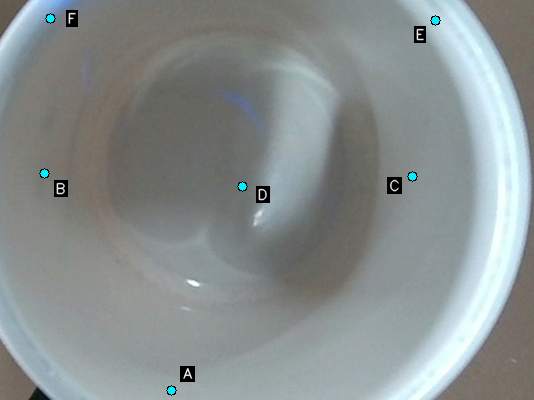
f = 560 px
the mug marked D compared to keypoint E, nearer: Keypoint E
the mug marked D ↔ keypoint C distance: 6.3 cm
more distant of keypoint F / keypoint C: Keypoint C
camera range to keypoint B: 11.9 cm
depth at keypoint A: 10.9 cm
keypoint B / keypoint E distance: 8.4 cm
